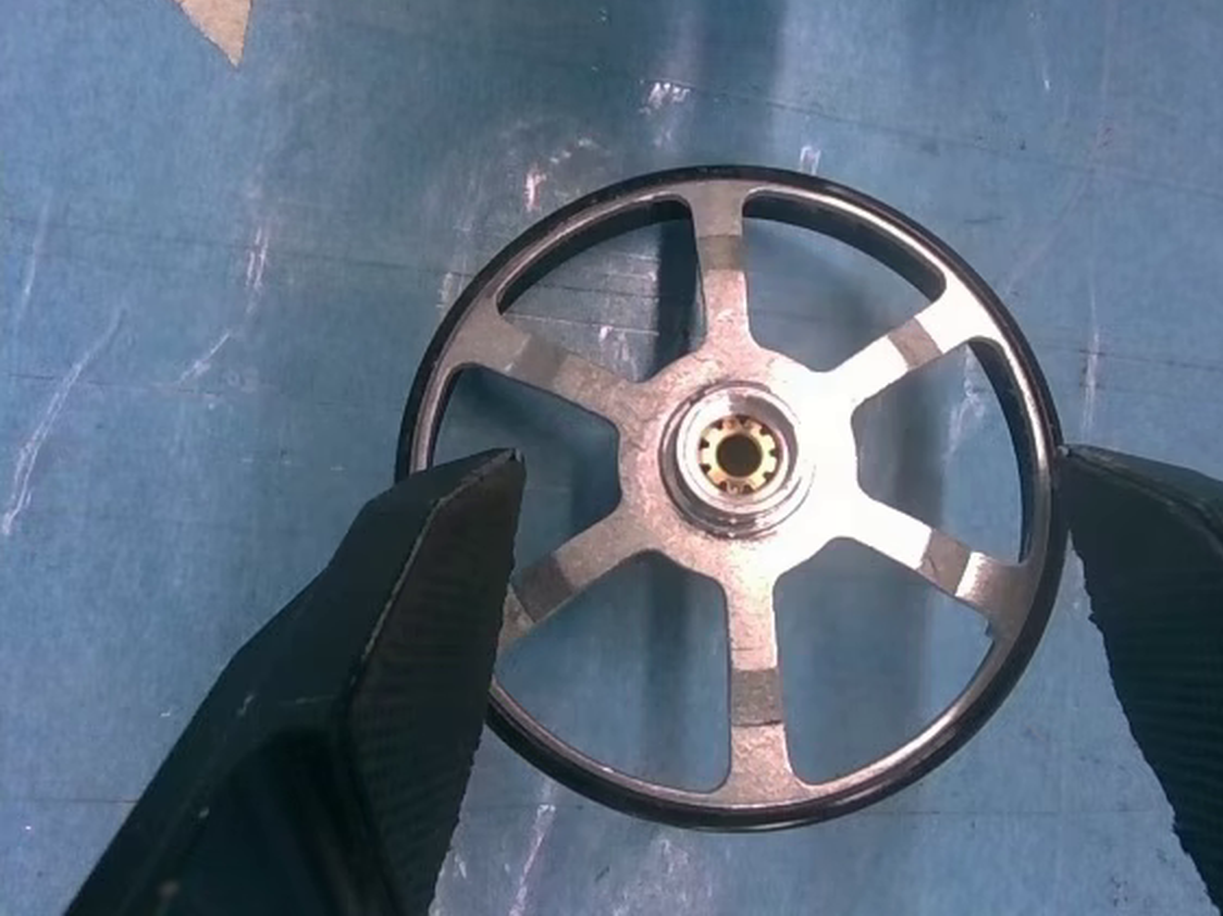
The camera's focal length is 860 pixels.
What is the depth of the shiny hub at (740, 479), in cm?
11.0
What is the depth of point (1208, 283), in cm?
16.1
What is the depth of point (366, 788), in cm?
6.3
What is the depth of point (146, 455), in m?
0.117
